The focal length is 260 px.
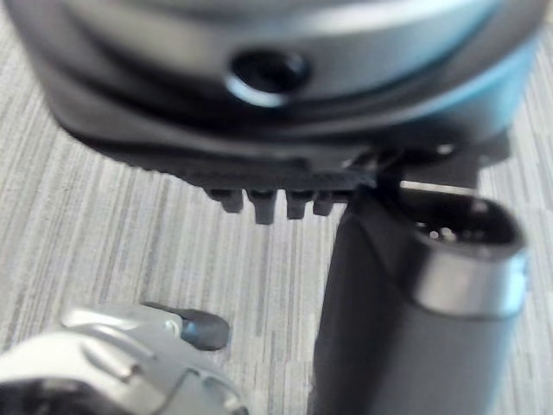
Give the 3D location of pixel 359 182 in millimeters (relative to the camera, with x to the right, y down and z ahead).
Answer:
(15, -9, 54)

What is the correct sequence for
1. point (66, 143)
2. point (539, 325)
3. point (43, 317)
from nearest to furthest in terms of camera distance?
point (43, 317)
point (66, 143)
point (539, 325)

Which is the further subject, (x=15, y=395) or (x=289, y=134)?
(x=15, y=395)

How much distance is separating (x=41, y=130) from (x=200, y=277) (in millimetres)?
432

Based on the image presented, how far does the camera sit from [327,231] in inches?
24.79

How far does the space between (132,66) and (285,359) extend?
0.61m

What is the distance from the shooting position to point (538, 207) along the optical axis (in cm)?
84.1

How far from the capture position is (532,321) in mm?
764

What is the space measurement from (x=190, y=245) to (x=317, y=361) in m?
0.52

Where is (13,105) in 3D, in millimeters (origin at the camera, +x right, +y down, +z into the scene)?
(-550, -239, 499)

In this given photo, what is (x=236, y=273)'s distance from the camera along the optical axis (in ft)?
1.84

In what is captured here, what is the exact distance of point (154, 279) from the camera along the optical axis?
1.699 feet

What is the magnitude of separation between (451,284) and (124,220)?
0.60 m

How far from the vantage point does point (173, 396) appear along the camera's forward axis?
20.6 cm

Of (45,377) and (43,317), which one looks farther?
(43,317)

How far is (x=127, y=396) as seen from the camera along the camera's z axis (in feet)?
0.54

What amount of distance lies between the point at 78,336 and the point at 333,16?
0.20m

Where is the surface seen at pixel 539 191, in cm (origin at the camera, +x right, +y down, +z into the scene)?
(84.7, -10.9, 85.2)

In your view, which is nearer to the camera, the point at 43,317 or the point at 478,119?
the point at 478,119

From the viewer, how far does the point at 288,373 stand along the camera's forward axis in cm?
55.8

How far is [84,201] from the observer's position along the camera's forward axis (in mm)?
506

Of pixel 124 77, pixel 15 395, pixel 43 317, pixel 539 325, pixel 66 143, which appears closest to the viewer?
pixel 124 77

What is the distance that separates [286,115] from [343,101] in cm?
1.0
